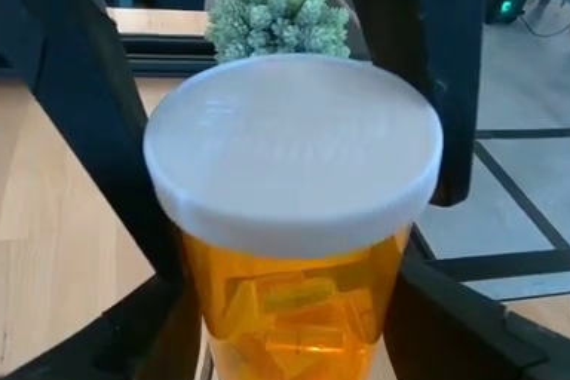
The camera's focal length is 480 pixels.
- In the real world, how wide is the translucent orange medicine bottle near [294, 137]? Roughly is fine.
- approx. 0.04 meters
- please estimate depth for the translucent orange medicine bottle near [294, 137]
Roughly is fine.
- approx. 0.08 meters
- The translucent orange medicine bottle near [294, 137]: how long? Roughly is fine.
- approx. 0.07 meters
